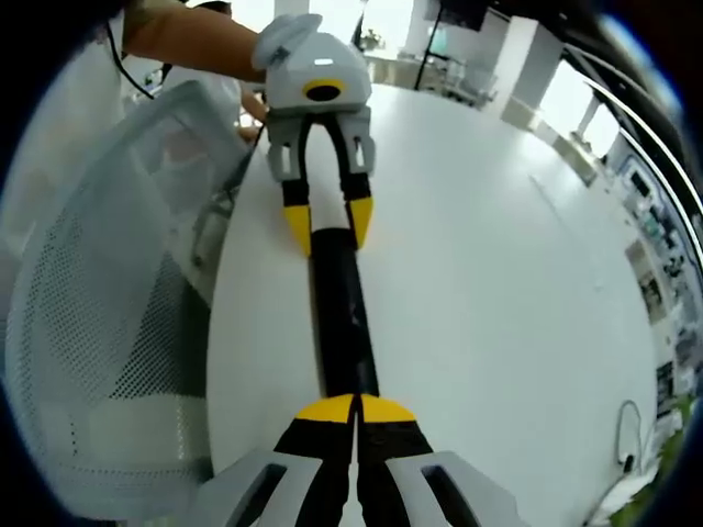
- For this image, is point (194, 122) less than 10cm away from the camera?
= No.
